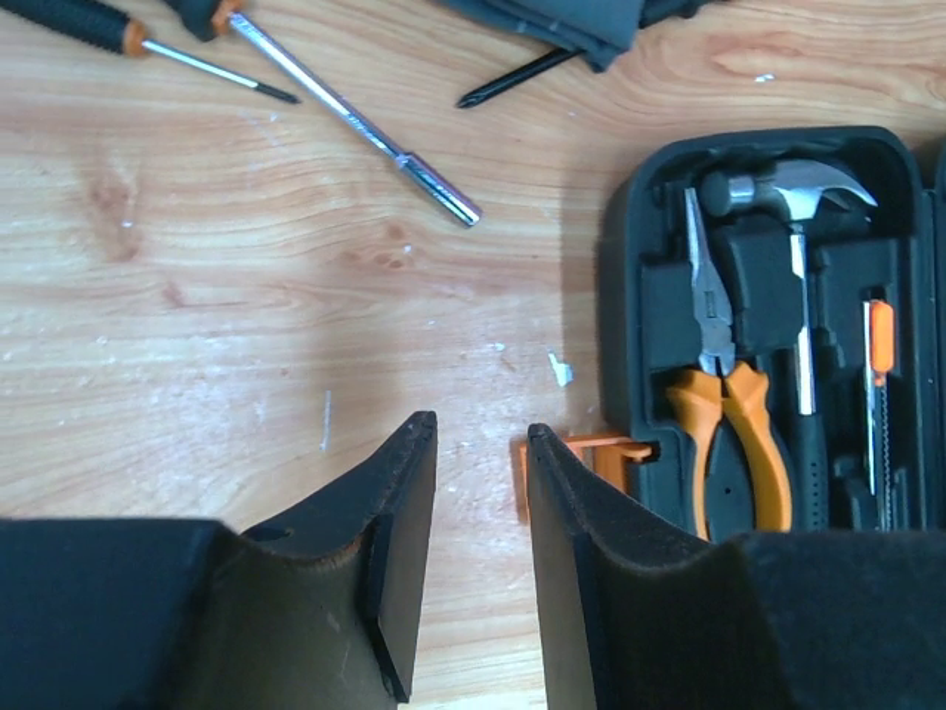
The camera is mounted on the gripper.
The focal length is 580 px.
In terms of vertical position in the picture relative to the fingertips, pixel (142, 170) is further up.
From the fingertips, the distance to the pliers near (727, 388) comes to 12.7 cm.
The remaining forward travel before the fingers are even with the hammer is 12.0 cm.
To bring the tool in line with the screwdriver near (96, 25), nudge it left.
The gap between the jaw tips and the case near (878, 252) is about 20.4 cm.
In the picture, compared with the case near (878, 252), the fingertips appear lower.
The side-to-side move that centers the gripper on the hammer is 12.2 cm to the right.
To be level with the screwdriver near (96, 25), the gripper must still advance 10.1 cm.
